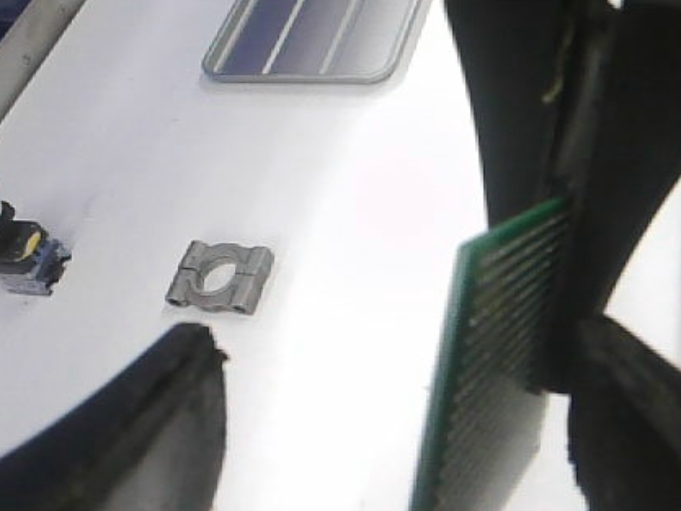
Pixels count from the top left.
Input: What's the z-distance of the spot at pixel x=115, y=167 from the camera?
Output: 53.5 cm
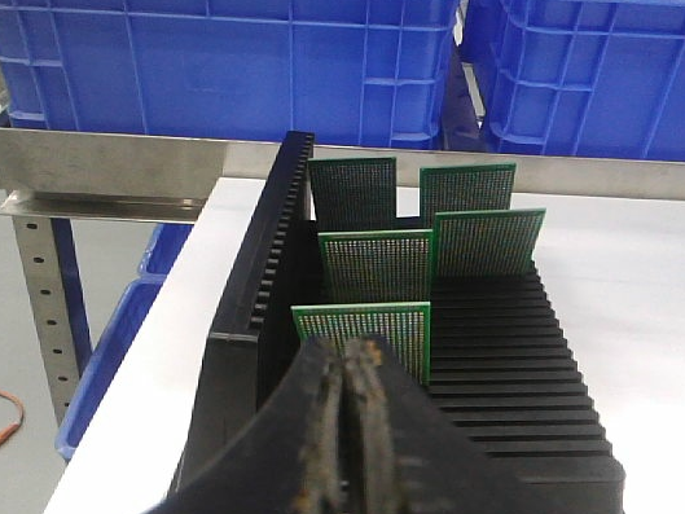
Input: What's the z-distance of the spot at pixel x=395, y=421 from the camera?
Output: 8.3 cm
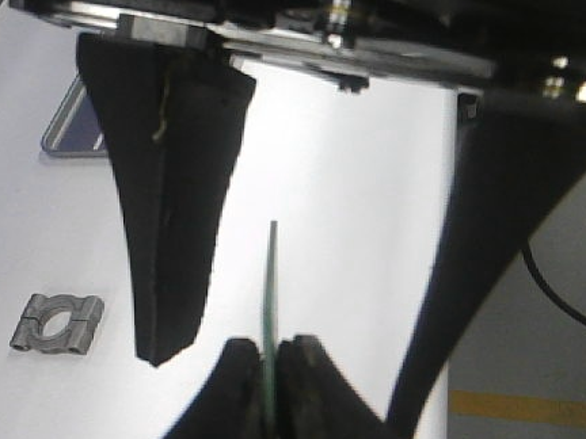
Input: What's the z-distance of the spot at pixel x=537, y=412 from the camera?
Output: 105.5 cm
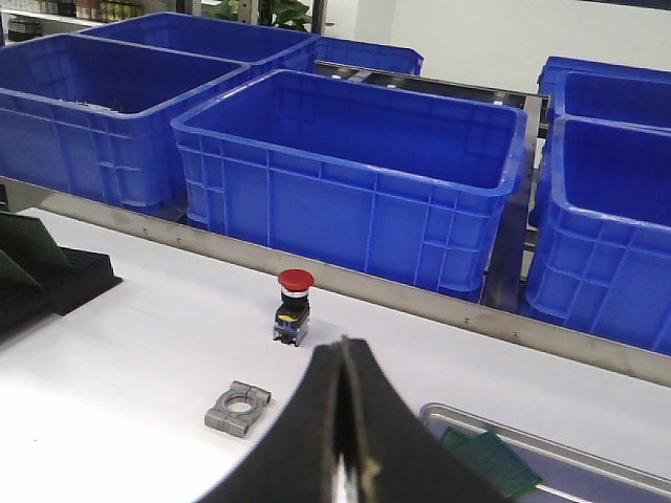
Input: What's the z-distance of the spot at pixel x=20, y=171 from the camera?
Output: 78.7 cm
